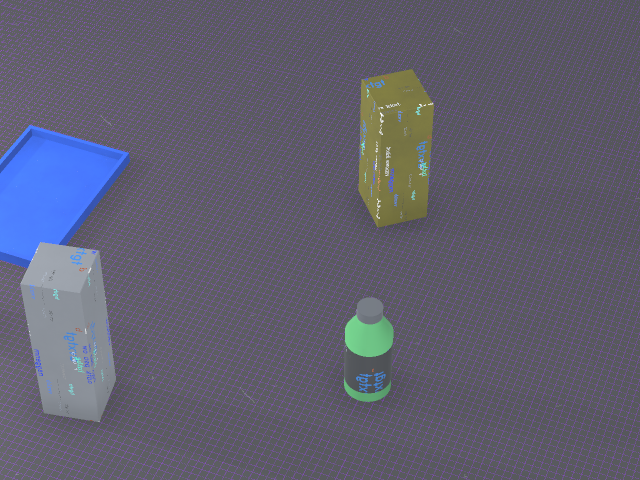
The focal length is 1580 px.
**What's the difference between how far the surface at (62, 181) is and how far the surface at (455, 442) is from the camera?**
0.32 m.

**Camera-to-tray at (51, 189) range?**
2.12 m.

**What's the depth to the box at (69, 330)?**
1.73 m.

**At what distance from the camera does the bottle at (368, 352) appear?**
1.80 m.

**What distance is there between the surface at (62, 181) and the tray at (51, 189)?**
0.02 m.

